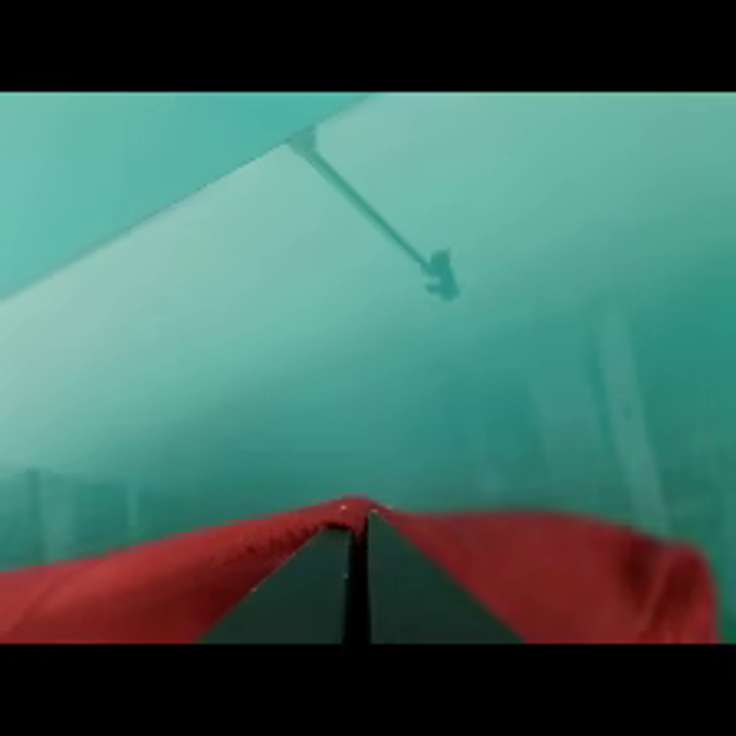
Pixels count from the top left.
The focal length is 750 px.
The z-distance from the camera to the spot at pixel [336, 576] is 131 mm.
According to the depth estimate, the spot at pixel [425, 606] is 116 mm from the camera.
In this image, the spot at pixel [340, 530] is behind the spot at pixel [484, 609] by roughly 36 mm.
